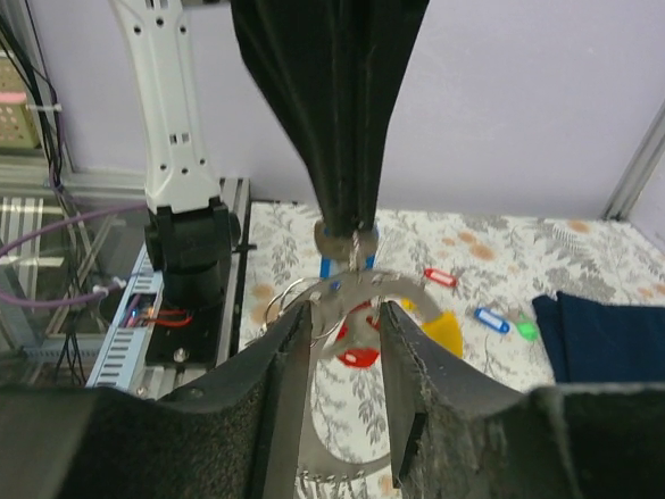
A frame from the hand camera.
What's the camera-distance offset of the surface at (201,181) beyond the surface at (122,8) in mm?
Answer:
87
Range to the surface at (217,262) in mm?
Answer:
499
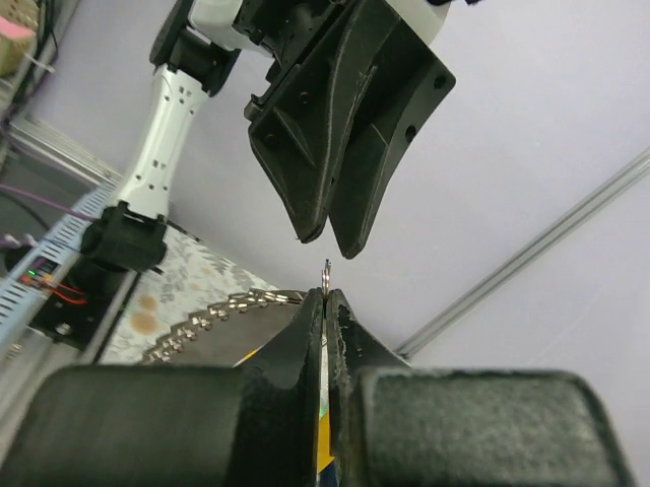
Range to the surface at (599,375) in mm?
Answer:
715
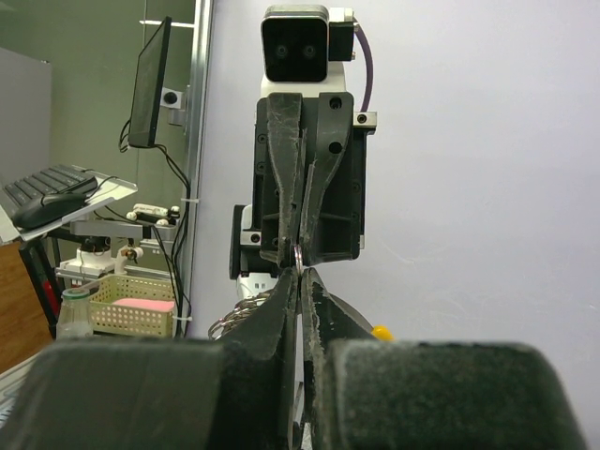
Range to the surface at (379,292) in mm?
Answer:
766
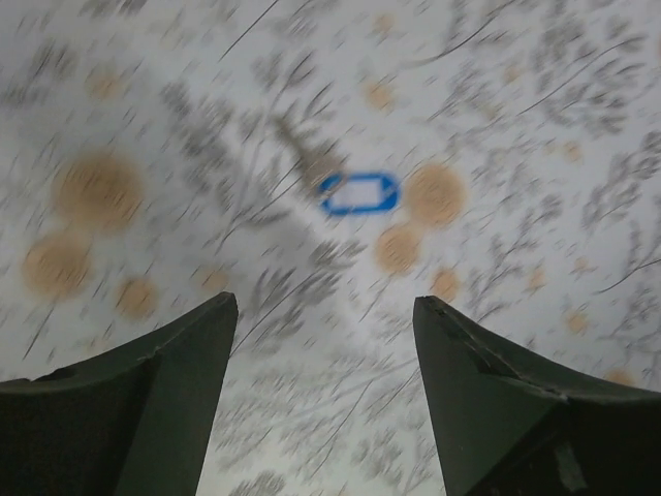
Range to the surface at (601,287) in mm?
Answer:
280
